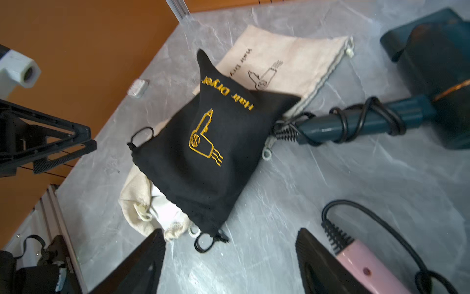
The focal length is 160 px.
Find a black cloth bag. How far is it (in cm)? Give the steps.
Location: (199, 159)
Edge pixels: (172, 202), (234, 81)
Size in the image = sqrt((234 - 172)^2 + (202 - 81)^2) = 136 px
Physical size ≈ 18.5 cm
Distance from the camera = focal length * physical size / size in the image = 160 * 18.5 / 136 = 21.8 cm
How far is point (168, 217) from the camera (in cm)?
28.8
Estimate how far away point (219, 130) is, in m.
0.223
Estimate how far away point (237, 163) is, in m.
0.219
